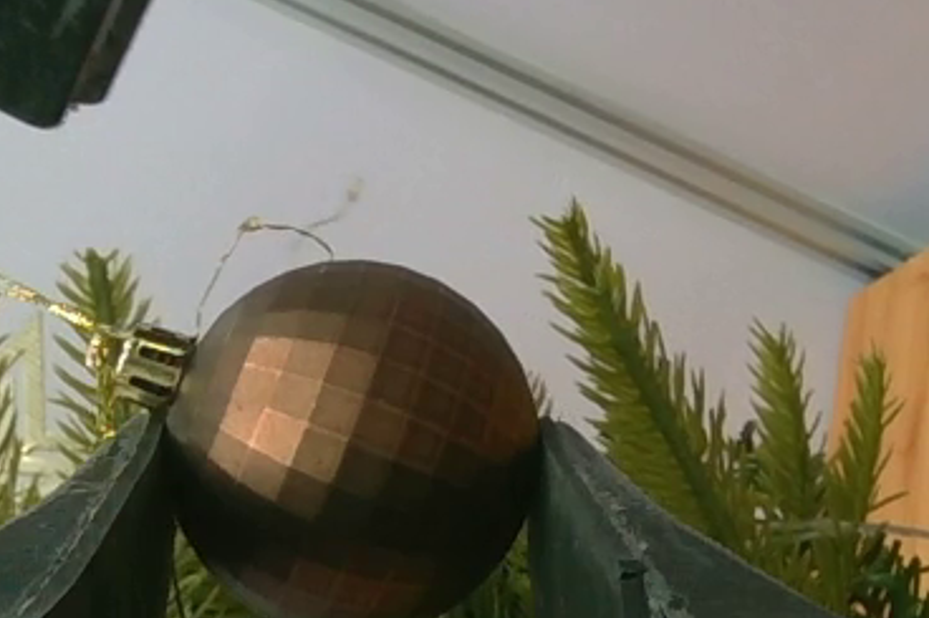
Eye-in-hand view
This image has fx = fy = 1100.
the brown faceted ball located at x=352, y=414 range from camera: 120 millimetres.
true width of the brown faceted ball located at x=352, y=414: 44 millimetres.
